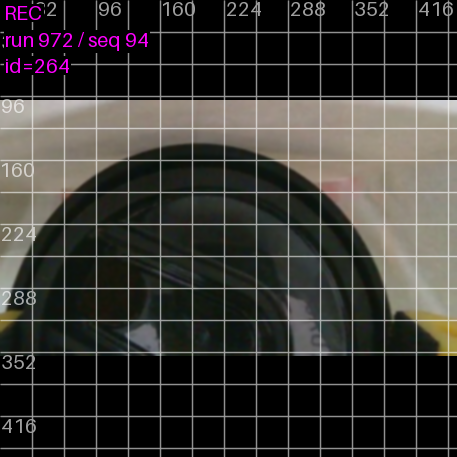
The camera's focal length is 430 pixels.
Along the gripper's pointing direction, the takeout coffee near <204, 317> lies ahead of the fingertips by 1 cm.
